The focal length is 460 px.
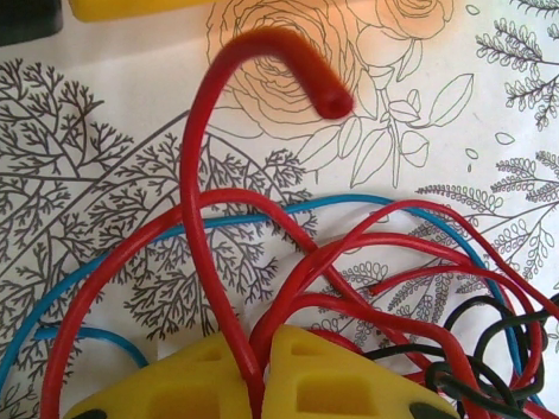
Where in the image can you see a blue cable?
(25, 330)

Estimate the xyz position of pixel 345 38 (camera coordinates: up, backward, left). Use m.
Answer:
(0.042, -0.112, -0.016)

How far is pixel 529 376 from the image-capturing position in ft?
0.36

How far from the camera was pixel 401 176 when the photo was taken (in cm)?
11.8

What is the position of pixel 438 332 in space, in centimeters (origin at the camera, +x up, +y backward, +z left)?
(-2.6, -10.2, -3.4)

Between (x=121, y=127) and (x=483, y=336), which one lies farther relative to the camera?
(x=483, y=336)

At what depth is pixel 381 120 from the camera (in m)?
0.12

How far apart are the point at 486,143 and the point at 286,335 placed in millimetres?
81

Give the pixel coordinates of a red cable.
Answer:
[190,162]

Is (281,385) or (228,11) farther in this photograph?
(228,11)

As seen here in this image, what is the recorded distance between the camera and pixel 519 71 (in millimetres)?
136

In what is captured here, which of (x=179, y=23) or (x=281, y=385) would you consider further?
(x=179, y=23)

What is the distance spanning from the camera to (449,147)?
0.12 m

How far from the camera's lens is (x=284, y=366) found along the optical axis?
0.08m

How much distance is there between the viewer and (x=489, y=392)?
0.342ft

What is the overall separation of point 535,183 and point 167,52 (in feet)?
0.36

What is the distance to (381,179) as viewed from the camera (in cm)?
11.5

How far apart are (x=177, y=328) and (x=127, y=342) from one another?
0.033 feet

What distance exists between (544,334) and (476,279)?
0.063 ft
